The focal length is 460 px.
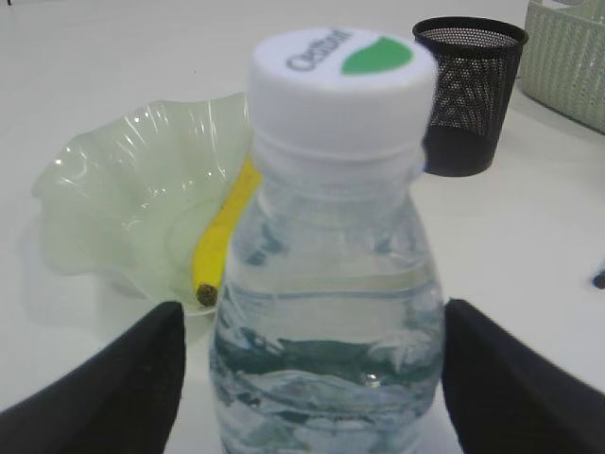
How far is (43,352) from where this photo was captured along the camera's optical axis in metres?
0.244

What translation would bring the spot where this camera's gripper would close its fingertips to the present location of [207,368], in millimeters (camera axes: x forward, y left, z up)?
(114, 50, -47)

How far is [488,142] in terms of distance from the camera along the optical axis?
37.5 cm

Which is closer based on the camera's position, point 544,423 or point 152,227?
point 544,423

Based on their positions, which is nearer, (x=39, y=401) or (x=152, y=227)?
(x=39, y=401)

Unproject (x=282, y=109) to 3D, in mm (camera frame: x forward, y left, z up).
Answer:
(72, 3, 16)

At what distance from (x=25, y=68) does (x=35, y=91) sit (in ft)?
0.263

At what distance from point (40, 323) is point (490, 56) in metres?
0.330

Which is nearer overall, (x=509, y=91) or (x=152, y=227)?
(x=152, y=227)

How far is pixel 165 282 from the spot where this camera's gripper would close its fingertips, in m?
0.182

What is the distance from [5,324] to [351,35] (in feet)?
0.861

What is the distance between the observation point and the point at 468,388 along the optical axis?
0.334 feet

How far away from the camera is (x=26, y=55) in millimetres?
609

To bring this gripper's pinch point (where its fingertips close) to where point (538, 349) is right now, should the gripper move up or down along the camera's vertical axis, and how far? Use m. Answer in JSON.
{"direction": "down", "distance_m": 0.041}

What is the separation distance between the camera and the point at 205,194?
0.353m

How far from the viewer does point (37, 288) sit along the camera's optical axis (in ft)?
0.920

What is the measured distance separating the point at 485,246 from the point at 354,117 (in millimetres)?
273

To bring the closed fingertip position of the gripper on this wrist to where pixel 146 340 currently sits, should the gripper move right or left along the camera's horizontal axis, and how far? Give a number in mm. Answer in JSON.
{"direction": "left", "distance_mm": 34}

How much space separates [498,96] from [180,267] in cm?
26.0

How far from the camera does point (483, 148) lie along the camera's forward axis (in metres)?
0.375

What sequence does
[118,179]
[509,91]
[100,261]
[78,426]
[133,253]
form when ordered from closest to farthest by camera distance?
[78,426] → [100,261] → [133,253] → [118,179] → [509,91]

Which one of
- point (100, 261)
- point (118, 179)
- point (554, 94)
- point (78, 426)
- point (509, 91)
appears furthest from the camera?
point (554, 94)

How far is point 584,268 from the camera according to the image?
0.298 meters

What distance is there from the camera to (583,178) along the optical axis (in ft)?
1.265

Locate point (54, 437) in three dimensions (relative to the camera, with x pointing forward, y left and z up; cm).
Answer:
(6.4, 3.4, -3.1)

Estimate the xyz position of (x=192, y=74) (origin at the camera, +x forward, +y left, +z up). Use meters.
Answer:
(0.565, 0.134, 0.166)
